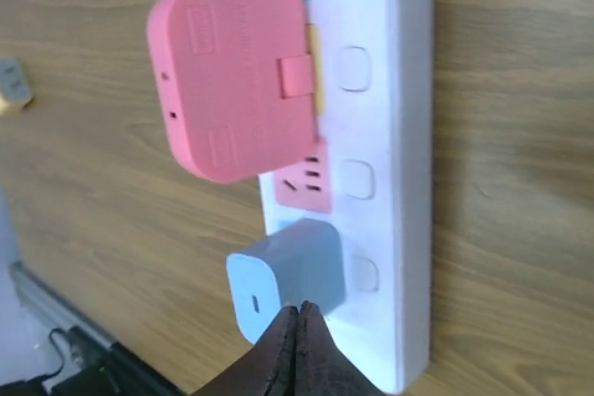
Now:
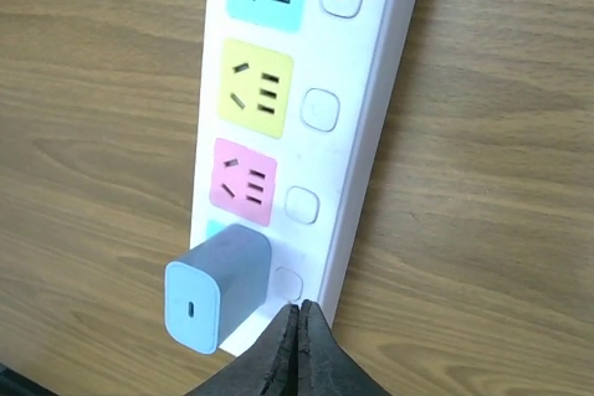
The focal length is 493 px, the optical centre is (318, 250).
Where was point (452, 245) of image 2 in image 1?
[523, 221]
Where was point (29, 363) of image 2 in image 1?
[131, 337]
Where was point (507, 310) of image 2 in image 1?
[590, 301]
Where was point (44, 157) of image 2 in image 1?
[137, 141]
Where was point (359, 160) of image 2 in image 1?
[409, 122]
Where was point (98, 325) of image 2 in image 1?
[184, 304]
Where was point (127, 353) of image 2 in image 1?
[208, 332]
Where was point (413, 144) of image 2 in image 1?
[475, 105]
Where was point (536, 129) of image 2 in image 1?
out of view
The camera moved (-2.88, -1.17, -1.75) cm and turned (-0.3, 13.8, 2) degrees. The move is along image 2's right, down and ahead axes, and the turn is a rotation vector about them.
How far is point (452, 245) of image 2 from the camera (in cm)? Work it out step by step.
In image 1: (523, 221)
Lens distortion: small
Corrected for the turn = (523, 221) rotated by (0.3, -13.8, -2) degrees = (393, 216)
Shift in x = 393 - 452 = -59 px
Pixels from centre = 393 - 318 = 75 px
Depth = (focal length · move right - pixels from centre · move ahead) / shift = (493 · (-2.88) - 75 · (-1.75)) / (-59) = (-1419.84 - (-131.25)) / (-59) = -1288.59 / (-59) = 21.8 cm
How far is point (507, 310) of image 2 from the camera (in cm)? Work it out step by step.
In image 1: (590, 301)
Lens distortion: small
Corrected for the turn = (590, 301) rotated by (0.3, -13.8, -2) degrees = (452, 287)
Shift in x = 452 - 507 = -55 px
Pixels from centre = 452 - 318 = 134 px
Depth = (focal length · move right - pixels from centre · move ahead) / shift = (493 · (-2.88) - 134 · (-1.75)) / (-55) = (-1419.84 - (-234.5)) / (-55) = -1185.34 / (-55) = 21.6 cm
